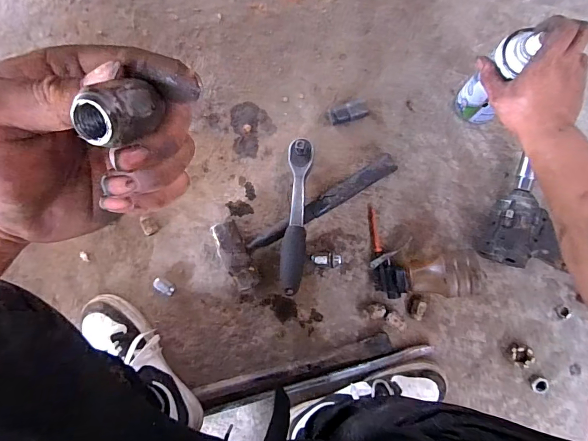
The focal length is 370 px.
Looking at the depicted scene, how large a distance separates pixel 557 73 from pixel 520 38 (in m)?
0.061

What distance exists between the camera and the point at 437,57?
23.53 inches

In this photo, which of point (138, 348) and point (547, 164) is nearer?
point (547, 164)

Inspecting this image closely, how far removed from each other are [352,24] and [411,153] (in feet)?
0.747

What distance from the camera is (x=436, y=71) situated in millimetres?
600

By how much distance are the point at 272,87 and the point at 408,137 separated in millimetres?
233

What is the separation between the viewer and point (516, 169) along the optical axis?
58.4 cm

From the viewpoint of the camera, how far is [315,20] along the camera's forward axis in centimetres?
60.2

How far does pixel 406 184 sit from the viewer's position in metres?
0.604

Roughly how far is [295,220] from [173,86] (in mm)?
438

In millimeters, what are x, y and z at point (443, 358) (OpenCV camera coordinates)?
(246, 227, 616)

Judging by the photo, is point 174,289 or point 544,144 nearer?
point 544,144

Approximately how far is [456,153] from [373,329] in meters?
0.314

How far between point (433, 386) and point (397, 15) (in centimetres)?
58.7

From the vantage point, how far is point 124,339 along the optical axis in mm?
581

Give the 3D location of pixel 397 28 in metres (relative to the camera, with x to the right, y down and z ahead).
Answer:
(0.165, -0.306, 0.597)

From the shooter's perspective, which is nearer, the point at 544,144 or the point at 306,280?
the point at 544,144

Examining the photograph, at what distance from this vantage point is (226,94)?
60.7 centimetres

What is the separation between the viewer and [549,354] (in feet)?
2.005

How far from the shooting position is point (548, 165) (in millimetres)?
392

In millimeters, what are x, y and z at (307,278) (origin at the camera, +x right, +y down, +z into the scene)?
(23, 96, 616)
